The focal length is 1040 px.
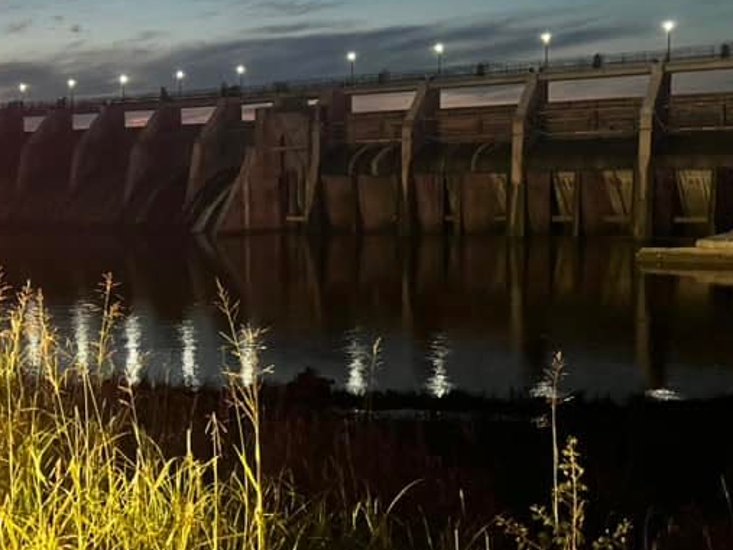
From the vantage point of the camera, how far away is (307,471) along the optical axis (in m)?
8.24

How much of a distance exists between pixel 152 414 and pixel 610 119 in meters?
43.0

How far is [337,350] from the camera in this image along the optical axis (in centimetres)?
2422

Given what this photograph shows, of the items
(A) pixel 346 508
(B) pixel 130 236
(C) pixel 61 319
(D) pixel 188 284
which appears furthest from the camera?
(B) pixel 130 236

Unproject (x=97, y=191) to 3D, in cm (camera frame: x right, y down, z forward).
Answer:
(-1805, -559, 6840)

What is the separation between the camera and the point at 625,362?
22517 mm

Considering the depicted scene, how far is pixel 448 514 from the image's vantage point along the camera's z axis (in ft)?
25.0

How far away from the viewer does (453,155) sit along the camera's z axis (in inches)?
2103

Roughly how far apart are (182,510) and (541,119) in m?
48.2

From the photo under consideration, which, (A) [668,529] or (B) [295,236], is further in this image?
(B) [295,236]

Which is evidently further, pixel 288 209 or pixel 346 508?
pixel 288 209

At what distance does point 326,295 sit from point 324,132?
82.2ft

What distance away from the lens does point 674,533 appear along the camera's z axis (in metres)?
7.66

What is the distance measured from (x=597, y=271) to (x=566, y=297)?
21.8 feet

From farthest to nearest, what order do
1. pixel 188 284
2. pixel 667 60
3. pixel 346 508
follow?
pixel 667 60 > pixel 188 284 > pixel 346 508

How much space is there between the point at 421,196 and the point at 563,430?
41360mm

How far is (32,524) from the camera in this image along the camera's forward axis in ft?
16.8

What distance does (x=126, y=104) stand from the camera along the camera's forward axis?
71852 mm

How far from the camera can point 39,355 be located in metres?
8.28

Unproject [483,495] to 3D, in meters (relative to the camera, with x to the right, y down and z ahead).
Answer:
(0.92, 1.75, 8.33)

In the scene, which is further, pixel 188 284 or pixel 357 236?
pixel 357 236

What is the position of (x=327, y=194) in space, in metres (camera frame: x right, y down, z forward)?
(-2.14, -4.33, 55.89)

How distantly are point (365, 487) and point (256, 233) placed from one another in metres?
48.8
